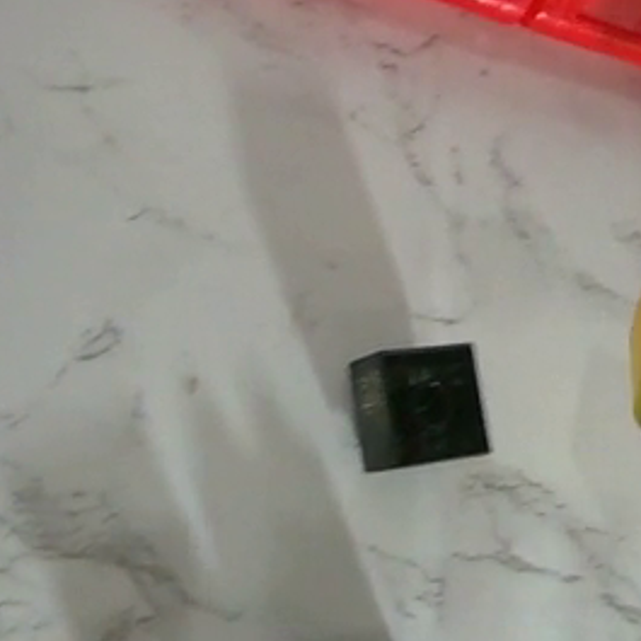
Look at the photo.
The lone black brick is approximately 4 cm in width.
